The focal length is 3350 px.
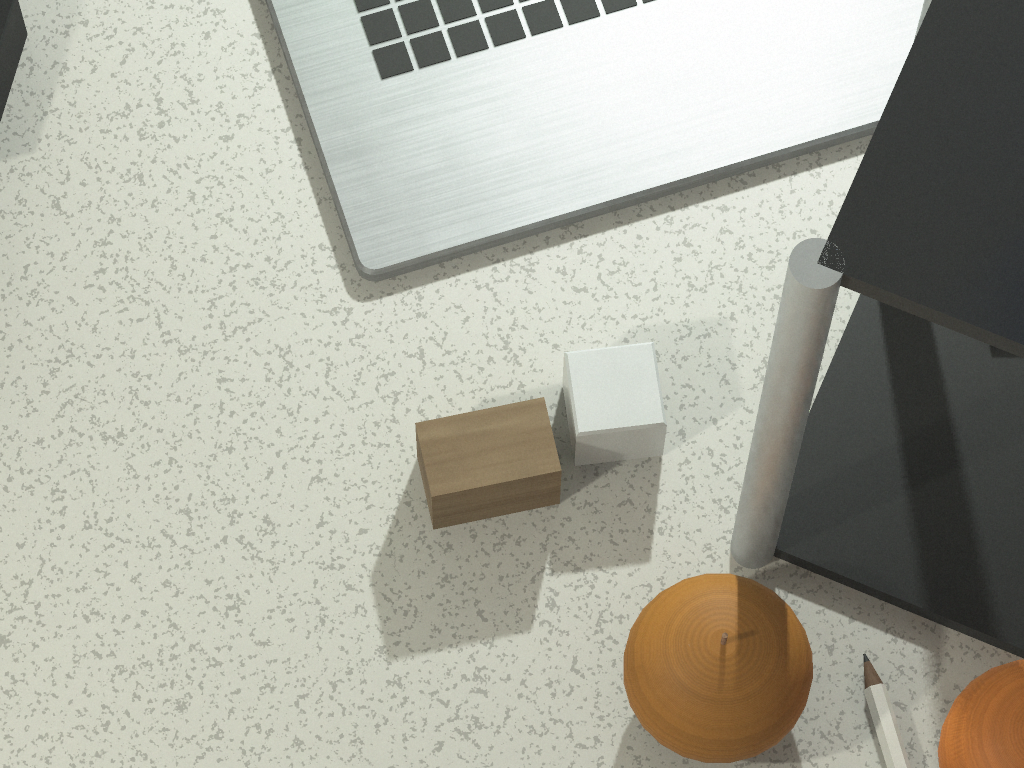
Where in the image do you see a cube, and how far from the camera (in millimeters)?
(614, 403), 1518 millimeters

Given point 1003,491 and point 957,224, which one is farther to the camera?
point 1003,491

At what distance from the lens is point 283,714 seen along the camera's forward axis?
1.51 m

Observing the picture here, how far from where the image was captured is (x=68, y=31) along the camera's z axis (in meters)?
1.63

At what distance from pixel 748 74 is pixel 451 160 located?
150mm

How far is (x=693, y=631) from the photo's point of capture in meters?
1.44

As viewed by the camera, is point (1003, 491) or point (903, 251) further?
point (1003, 491)

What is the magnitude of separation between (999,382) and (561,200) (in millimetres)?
223

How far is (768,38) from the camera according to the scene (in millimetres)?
1620

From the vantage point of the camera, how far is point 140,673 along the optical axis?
4.966 ft

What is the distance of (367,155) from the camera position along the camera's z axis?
1.60 m

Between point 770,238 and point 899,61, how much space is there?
0.11m

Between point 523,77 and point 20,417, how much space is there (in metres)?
0.29

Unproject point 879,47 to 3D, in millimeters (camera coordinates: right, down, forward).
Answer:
(178, -163, 1619)

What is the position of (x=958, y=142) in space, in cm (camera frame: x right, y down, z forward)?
(16.7, -9.0, 125.2)

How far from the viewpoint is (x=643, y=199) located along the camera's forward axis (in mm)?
1595

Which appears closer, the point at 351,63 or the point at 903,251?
the point at 903,251

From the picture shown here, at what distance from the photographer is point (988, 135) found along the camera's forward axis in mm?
1253
